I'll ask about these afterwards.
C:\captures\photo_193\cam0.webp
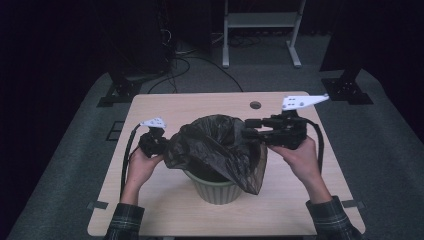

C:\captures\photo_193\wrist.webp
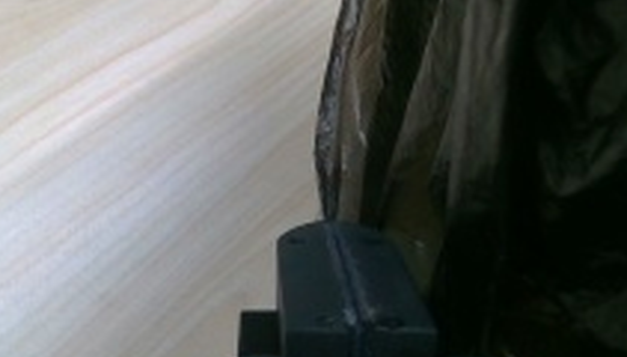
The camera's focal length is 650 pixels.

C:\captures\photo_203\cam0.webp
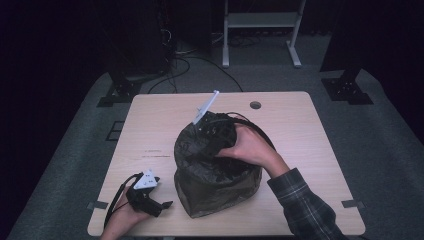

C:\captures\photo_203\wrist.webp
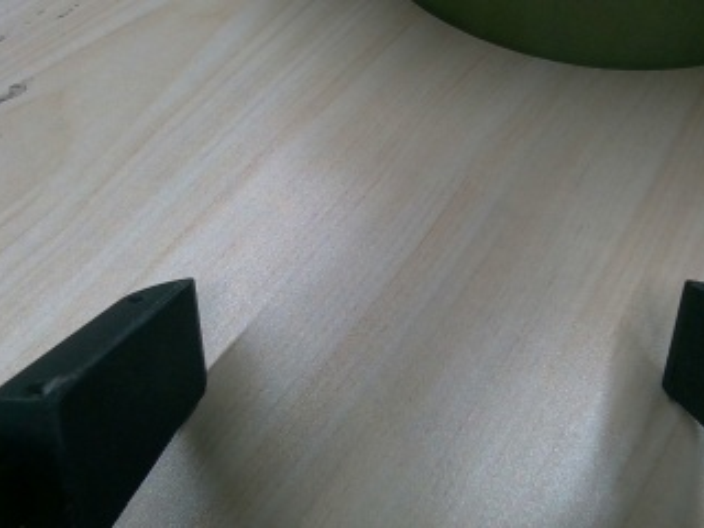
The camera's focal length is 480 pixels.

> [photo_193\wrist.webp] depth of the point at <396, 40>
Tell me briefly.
Roughly 0.118 m.
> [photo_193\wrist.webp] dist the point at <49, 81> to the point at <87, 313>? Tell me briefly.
Roughly 0.108 m.
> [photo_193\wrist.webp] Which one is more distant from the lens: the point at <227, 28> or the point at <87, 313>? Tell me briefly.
Looks like the point at <227, 28>.
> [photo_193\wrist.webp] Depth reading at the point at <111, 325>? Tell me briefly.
It's about 0.208 m away.
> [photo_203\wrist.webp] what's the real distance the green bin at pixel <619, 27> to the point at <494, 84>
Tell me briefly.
0.036 m or so.
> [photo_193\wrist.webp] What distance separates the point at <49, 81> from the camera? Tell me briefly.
I'd estimate 0.264 m.
